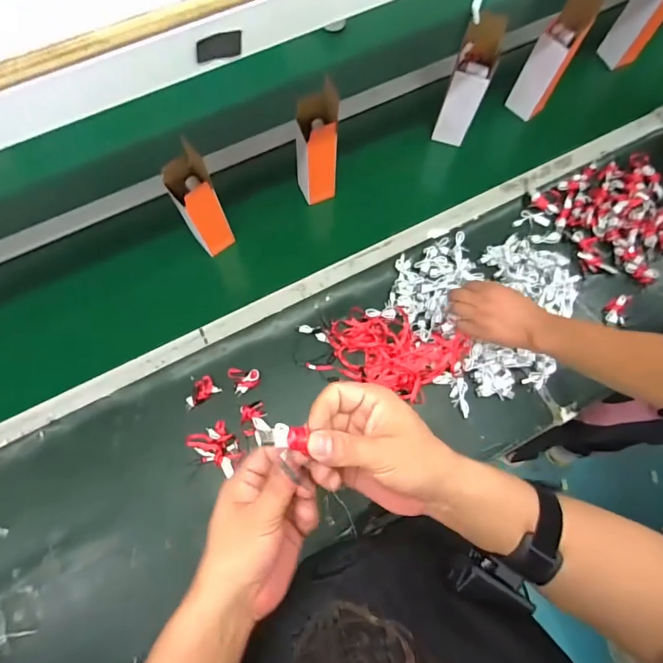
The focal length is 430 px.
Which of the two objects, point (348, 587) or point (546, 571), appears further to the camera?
point (348, 587)

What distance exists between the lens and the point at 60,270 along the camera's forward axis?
3.367 feet

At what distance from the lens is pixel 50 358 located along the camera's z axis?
3.707ft

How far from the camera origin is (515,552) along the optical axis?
340mm

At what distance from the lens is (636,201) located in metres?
0.859

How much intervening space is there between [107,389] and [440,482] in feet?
2.108

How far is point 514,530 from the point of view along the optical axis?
1.104 ft

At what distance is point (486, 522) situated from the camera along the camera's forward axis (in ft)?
1.103

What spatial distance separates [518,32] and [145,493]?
1.300 metres

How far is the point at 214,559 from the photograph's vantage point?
0.327 meters

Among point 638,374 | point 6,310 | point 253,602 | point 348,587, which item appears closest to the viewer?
point 253,602

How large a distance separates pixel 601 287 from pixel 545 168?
285 millimetres

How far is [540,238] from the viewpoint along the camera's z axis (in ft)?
2.813

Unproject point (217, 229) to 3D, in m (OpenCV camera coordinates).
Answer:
(-0.203, -0.182, 0.759)

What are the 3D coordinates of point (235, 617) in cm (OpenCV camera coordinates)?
(-7.0, 20.9, 32.0)

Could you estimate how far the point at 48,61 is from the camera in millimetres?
285

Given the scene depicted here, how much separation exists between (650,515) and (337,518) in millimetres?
1391

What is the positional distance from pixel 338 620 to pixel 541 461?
1.353 metres

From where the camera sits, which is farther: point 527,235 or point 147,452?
point 527,235

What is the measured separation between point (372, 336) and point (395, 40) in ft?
2.554

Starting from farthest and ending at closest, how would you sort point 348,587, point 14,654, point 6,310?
1. point 6,310
2. point 14,654
3. point 348,587

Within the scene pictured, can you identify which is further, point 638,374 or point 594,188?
point 594,188

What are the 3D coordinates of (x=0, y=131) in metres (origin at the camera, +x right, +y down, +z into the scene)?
(-0.246, -0.149, 0.312)
